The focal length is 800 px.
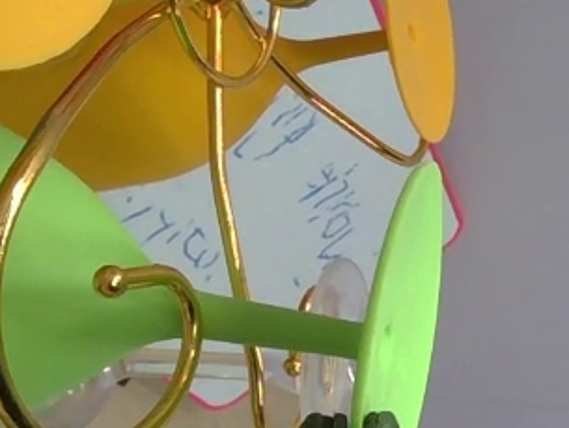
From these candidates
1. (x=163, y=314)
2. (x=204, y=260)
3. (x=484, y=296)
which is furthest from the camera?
(x=484, y=296)

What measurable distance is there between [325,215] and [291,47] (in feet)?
1.145

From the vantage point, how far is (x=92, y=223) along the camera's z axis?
6.83 inches

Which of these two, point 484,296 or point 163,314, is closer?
point 163,314

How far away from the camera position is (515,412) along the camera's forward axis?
3.304 feet

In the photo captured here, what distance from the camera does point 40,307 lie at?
0.162 metres

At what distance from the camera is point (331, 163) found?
613 millimetres

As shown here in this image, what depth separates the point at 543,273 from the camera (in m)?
0.792

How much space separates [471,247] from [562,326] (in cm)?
16.0

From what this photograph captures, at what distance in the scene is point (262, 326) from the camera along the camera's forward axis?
0.530ft

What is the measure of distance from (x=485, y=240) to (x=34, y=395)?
658mm

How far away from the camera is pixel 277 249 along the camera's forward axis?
0.646 meters

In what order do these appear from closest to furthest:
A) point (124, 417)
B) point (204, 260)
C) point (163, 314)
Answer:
point (163, 314)
point (204, 260)
point (124, 417)

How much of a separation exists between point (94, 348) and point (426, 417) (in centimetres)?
94.2

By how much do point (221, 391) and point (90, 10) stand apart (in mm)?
640

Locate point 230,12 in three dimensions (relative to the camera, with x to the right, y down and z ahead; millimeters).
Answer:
(-13, -53, 224)

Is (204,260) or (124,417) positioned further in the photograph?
(124,417)

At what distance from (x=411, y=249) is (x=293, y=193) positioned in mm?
455

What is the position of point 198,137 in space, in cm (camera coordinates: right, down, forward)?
(-3.1, -2.8, 31.8)

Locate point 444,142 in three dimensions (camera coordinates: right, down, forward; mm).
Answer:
(141, -61, 694)

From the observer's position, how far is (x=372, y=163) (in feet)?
2.083

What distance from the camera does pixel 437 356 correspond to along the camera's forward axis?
963mm
